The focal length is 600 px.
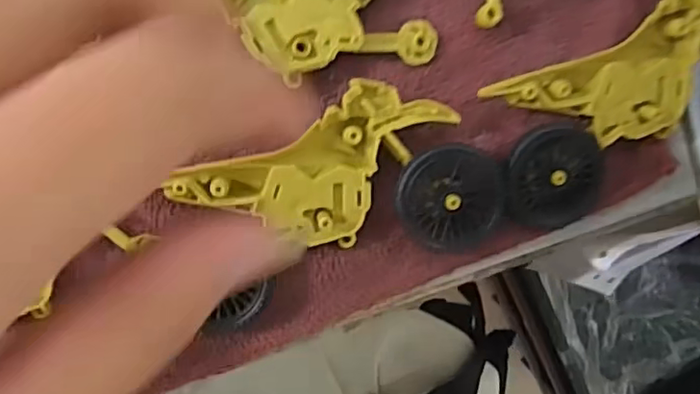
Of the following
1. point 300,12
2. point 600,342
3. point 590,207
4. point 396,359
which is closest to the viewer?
point 300,12

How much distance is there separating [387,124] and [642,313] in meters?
0.817

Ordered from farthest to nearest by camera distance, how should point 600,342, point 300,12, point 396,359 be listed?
point 600,342 > point 396,359 > point 300,12

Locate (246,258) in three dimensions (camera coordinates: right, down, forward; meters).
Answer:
(-0.018, 0.011, 0.103)

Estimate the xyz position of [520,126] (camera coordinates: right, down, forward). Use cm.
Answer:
(6.2, -2.6, 21.8)

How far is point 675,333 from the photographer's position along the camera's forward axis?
881mm

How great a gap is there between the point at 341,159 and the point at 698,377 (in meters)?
0.884

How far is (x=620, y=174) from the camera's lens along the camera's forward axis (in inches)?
8.74

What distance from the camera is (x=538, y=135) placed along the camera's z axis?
209 millimetres

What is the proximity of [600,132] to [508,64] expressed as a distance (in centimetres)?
4.1

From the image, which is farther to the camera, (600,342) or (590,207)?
(600,342)

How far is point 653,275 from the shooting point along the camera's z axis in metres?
0.873

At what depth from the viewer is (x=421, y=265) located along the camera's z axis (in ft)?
0.718

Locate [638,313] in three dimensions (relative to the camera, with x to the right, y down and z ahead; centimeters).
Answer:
(42.4, 17.1, 87.7)

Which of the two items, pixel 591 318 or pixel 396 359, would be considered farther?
pixel 591 318

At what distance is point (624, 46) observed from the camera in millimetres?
211

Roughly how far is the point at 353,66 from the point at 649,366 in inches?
33.48

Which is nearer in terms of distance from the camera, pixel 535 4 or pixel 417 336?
pixel 535 4

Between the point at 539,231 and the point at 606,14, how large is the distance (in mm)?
81

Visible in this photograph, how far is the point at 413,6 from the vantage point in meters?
0.211

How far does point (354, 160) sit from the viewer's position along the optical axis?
21.0 cm

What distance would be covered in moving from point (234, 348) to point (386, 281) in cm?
6.0

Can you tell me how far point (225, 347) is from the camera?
0.215m
